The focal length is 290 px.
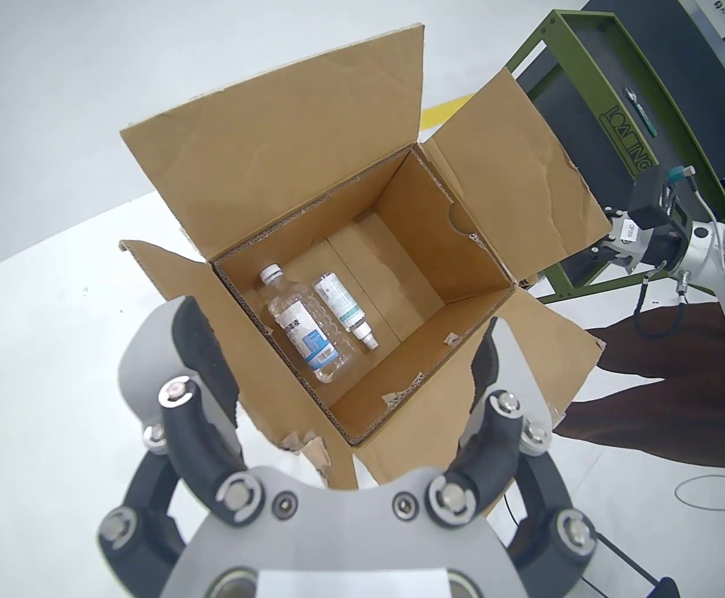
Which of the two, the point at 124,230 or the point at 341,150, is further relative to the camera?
the point at 124,230

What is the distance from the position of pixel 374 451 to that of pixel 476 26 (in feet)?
8.67

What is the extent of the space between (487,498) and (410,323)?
1.446ft

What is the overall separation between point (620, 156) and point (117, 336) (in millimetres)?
1034

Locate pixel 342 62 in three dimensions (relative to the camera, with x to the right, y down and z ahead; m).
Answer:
(-0.018, -0.211, 0.248)

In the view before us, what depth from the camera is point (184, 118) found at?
18.9cm

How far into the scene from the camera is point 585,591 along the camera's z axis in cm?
120.1

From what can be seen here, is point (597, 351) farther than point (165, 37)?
No

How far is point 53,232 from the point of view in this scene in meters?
0.81

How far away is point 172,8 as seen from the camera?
1.11 m

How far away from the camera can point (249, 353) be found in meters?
0.21

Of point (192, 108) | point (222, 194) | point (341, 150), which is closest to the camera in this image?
point (192, 108)

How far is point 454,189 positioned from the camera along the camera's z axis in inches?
15.00

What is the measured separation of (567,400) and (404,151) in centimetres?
34.8

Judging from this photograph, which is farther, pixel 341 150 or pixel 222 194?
pixel 341 150

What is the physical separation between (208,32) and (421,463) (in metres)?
1.75

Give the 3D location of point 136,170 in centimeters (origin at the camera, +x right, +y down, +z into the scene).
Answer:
(-80.1, -45.6, 93.4)

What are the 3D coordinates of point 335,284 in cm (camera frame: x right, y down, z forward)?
(-4.2, -2.3, 43.3)

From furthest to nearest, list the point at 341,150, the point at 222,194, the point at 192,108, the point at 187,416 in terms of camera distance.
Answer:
the point at 341,150 > the point at 222,194 > the point at 192,108 > the point at 187,416

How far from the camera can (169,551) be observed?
5.9 centimetres

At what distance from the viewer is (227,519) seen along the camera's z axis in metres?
0.05

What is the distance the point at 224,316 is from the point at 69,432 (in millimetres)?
323

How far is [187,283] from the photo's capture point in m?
0.18
